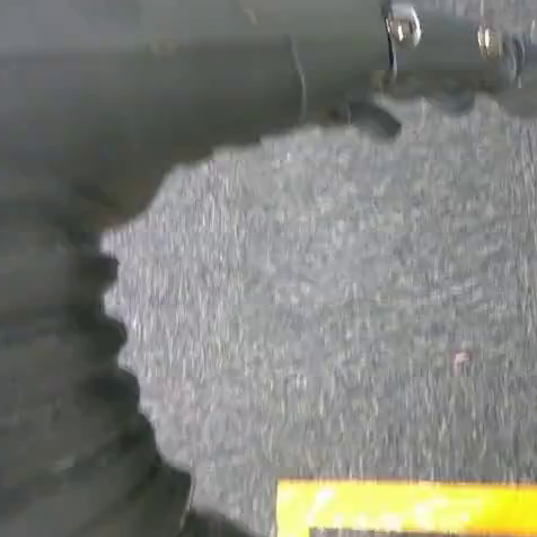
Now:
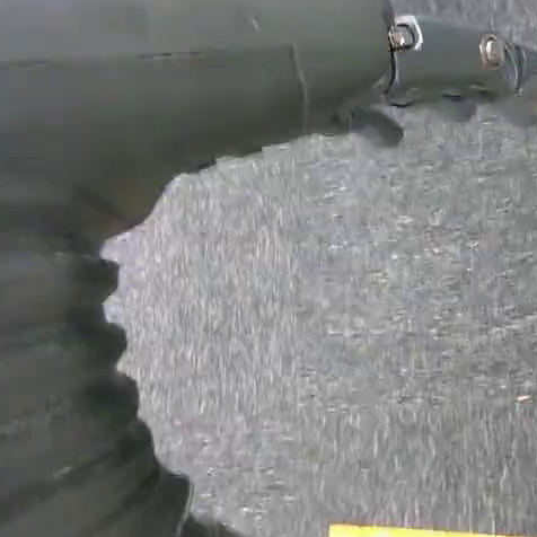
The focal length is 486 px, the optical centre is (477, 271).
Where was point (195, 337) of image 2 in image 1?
[140, 307]
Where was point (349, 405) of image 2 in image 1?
[295, 369]
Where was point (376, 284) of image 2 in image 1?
[321, 252]
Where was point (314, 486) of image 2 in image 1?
[262, 447]
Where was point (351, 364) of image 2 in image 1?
[297, 330]
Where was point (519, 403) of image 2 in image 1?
[457, 362]
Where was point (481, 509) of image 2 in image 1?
[421, 461]
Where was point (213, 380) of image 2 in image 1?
[160, 349]
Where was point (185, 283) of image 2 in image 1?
[129, 252]
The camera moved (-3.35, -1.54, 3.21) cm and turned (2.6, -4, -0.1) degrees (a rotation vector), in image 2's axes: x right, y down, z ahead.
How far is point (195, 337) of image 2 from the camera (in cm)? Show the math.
Match in image 1: (140, 307)
Lens distortion: too large to triangulate
Estimated depth ≈ 80.0 cm
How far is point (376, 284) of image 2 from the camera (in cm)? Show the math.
Match in image 1: (321, 252)
Lens distortion: small
With the camera's turn undone = (321, 252) rotated by (-2.6, 4, 0.1) degrees = (358, 274)
Disparity in x = 358 - 376 = -18 px
Pixels from centre = 358 - 477 = -119 px
Depth = (focal length × move right - pixels from centre × move ahead) / disparity = (486 × (-3.35) - (-119) × 3.21) / (-18) = (-1628.1 - (-381.99)) / (-18) = -1246.11 / (-18) = 69.2 cm
